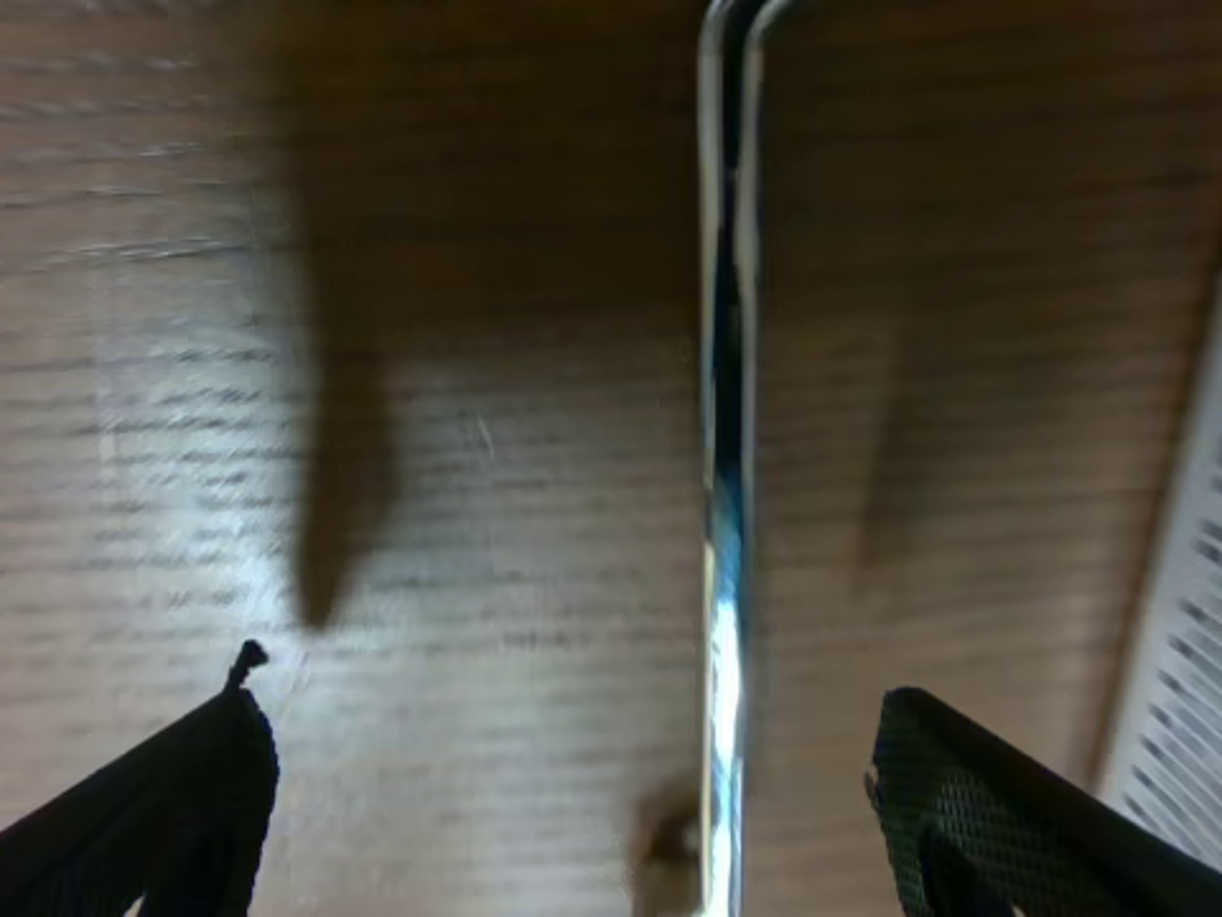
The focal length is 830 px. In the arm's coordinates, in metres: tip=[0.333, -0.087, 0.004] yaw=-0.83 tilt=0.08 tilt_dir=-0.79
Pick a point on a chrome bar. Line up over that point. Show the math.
Chrome bar: pixel (731, 115)
Where the gripper would land: (556, 656)
Gap right in the image ~ 0.018 m
Gap up in the image ~ 0.067 m
Image right, in the arm's axes = (cos(yaw), sin(yaw)) = (cos(-0.83), sin(-0.83)) = (0.675, -0.738)
Image up, in the arm's axes = (-sin(yaw), cos(yaw)) = (0.738, 0.675)
Move = gap right * image right + gap up * image up = 0.018 * (0.675, -0.738) + 0.067 * (0.738, 0.675) = (0.062, 0.032) m
New position = tip + move = (0.333, -0.087) + (0.062, 0.032) = (0.395, -0.055) m
Distance to move = sqrt(0.062**2 + 0.032**2) = 0.070 m
Already lined up (within 0.02 m)? 0.070 >= 0.02, so no
